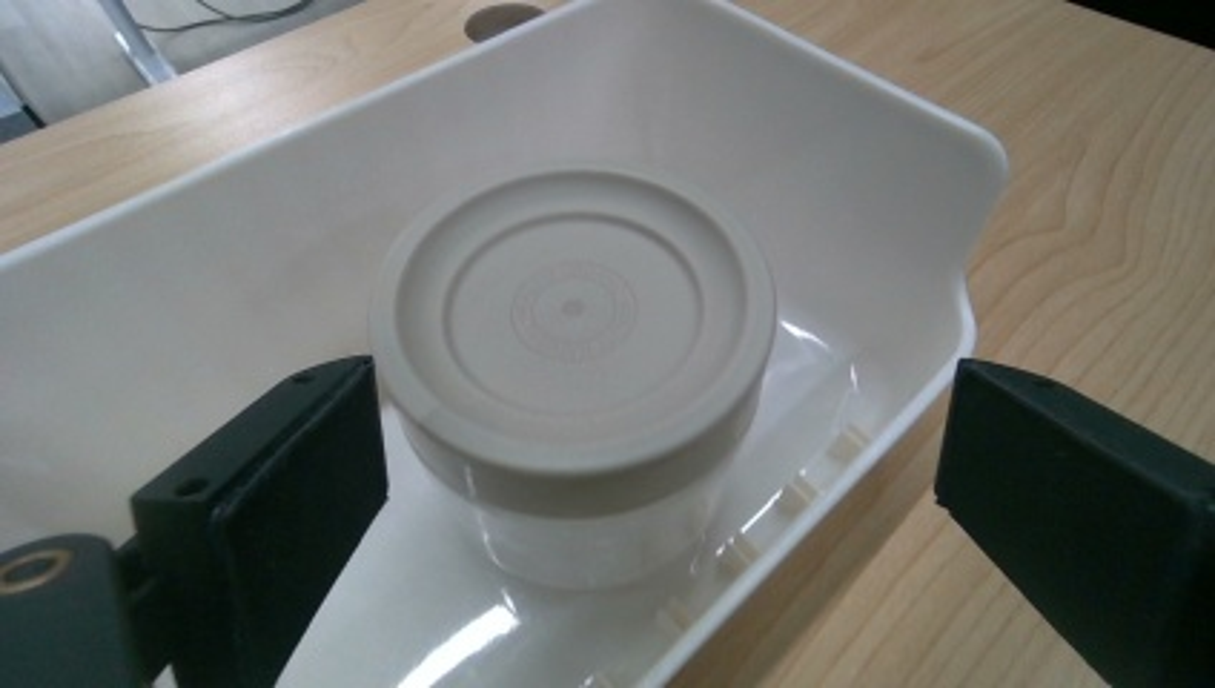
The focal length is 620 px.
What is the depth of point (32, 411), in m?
0.144
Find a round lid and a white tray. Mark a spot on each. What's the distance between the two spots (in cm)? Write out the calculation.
Round lid: pixel (574, 305), depth: about 12.8 cm
White tray: pixel (190, 293), depth: about 15.5 cm
Offset in the image plane: about 9.8 cm
Depth offset = 15.5 - 12.8 = 2.7 cm
Total distance = sqrt(offset in the image plane^2 + depth offset^2) = sqrt(9.8^2 + 2.7^2) = 10.2 cm
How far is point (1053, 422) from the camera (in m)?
0.072
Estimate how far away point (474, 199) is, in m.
0.138
